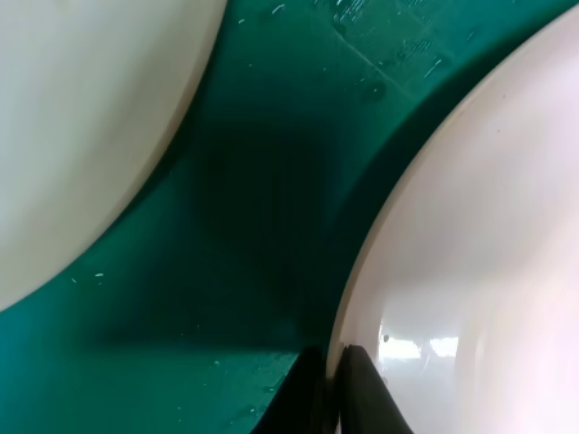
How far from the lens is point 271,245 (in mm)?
98

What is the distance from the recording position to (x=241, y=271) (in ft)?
0.33

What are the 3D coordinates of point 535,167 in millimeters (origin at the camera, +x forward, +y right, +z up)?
(88, 56, 11)

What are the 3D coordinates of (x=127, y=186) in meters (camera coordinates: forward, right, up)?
(0.093, -0.034, 0.006)

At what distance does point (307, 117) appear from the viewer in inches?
3.57

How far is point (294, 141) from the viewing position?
9.2 centimetres

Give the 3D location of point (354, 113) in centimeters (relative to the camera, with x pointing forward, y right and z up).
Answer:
(9.0, 1.4, 2.3)

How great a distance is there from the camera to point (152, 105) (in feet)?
0.29

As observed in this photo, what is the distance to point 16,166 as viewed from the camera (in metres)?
0.09

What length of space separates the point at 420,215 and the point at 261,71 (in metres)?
0.05

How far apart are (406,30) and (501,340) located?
0.255ft

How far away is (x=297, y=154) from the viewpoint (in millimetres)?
93

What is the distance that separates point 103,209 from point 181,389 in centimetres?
4.9

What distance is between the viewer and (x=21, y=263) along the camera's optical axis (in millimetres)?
96

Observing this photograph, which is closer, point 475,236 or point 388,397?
point 388,397

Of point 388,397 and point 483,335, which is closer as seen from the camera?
point 388,397

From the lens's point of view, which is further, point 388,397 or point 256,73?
point 256,73

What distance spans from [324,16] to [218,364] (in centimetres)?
8.5

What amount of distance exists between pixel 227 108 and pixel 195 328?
5.3 cm

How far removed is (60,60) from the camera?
0.09 m

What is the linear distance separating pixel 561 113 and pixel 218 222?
8.0cm
